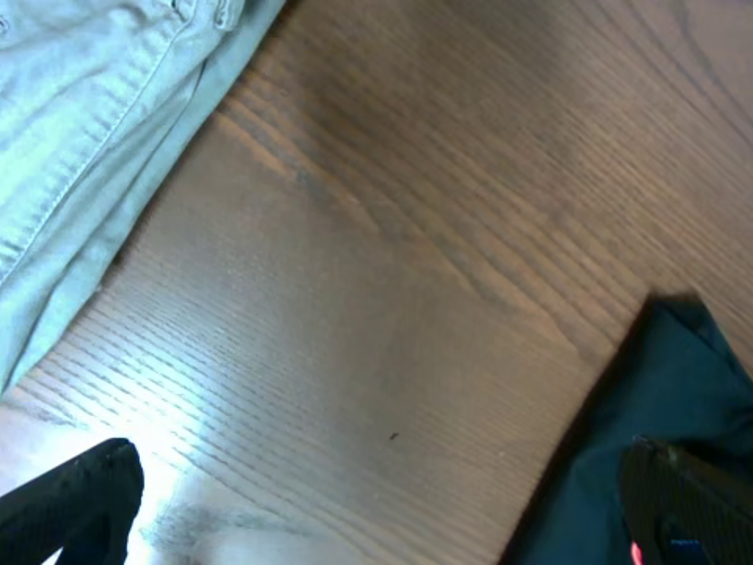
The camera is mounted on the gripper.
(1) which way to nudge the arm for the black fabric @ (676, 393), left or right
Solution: right
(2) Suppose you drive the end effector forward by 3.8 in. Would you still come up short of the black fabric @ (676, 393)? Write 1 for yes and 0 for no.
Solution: 1
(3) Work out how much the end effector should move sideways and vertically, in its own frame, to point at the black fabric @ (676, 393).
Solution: right by 8.2 in; down by 6.0 in
